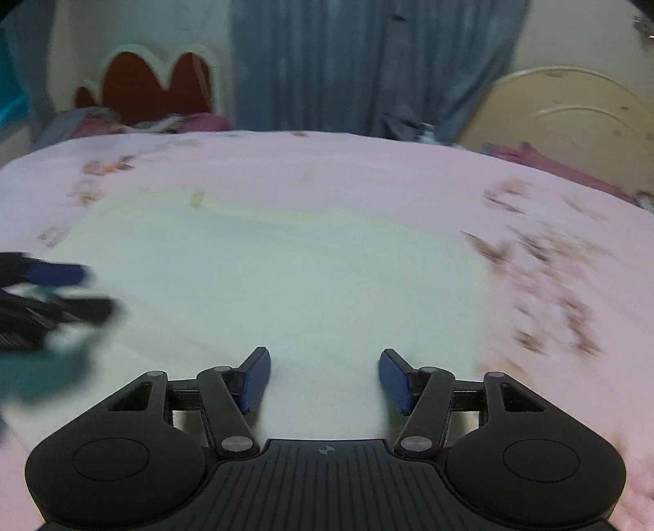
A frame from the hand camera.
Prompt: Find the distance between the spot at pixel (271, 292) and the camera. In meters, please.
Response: 0.183 m.

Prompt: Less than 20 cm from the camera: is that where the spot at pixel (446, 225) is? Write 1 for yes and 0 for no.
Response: 0

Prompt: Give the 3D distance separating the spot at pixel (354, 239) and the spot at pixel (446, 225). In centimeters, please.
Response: 9.8 cm.

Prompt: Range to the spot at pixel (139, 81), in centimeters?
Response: 125.7 cm.

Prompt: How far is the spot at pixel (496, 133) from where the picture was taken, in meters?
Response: 1.168 m.

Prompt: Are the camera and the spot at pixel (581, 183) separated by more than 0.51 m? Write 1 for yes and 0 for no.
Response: 1

